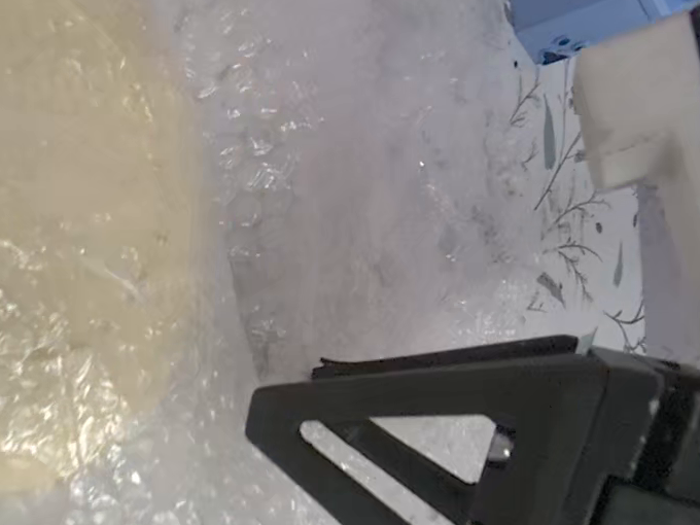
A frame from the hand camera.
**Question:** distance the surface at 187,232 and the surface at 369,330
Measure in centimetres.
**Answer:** 9.3

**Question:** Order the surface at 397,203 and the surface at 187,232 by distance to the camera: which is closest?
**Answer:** surface at 187,232

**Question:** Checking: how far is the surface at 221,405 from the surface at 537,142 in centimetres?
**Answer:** 23.0

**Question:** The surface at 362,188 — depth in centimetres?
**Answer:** 28.5

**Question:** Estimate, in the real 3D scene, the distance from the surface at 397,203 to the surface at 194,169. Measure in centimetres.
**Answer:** 10.5

